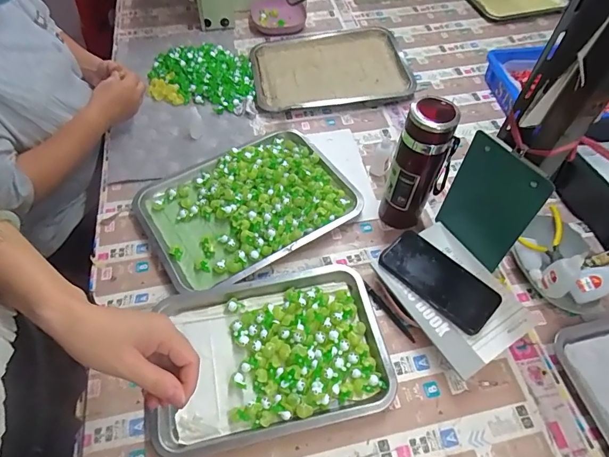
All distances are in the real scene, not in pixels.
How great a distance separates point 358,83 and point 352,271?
0.567 metres

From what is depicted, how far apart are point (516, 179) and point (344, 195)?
313 millimetres

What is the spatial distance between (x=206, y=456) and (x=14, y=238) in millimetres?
336

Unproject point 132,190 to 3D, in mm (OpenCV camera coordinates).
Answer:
(-334, -73, 800)

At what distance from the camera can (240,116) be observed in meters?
0.926

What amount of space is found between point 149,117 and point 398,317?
67.9 centimetres

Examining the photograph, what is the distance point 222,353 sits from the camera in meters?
0.574

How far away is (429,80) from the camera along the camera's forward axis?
103.8 cm

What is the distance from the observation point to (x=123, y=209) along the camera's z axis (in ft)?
2.491

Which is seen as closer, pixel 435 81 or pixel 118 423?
pixel 118 423

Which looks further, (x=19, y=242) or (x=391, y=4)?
(x=391, y=4)

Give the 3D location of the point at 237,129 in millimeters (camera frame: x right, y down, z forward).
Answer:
(-146, -217, 899)

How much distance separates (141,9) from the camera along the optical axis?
4.064 ft

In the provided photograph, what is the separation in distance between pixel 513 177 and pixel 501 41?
0.824 metres

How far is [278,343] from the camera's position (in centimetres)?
56.9

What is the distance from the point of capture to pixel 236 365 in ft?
1.839

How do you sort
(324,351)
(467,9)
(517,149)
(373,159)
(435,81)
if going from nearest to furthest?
(517,149) → (324,351) → (373,159) → (435,81) → (467,9)

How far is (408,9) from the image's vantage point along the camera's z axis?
1.242 m

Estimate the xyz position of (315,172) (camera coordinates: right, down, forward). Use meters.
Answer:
(0.022, -0.107, 0.788)

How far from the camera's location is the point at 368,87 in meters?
1.002

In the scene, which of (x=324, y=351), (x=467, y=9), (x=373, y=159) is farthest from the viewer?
(x=467, y=9)

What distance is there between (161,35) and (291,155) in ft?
2.040

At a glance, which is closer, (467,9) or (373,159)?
(373,159)
